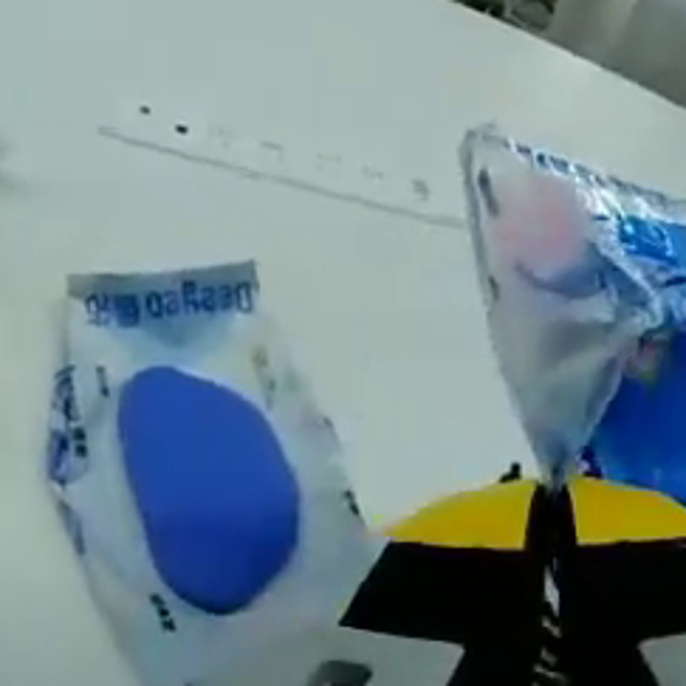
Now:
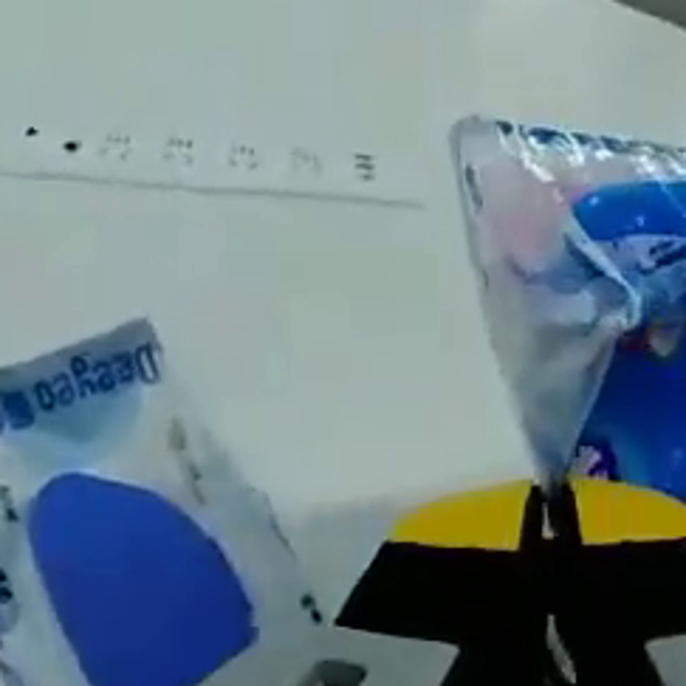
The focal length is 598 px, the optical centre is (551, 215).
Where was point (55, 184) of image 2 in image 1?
[159, 155]
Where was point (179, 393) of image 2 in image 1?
[267, 325]
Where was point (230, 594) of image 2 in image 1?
[285, 484]
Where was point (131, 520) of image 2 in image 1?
[212, 412]
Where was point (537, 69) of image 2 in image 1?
[570, 137]
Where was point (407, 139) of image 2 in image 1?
[458, 177]
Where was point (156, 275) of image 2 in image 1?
[249, 240]
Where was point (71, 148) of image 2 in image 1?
[182, 130]
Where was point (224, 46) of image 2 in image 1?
[308, 75]
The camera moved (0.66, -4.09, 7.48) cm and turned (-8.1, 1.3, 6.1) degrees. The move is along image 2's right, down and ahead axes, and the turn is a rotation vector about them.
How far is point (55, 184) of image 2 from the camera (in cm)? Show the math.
Match in image 1: (159, 155)
Lens distortion: too large to triangulate
Estimated depth ≈ 24.6 cm
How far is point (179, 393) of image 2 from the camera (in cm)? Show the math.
Match in image 1: (267, 325)
Lens distortion: too large to triangulate
Estimated depth ≈ 20.8 cm
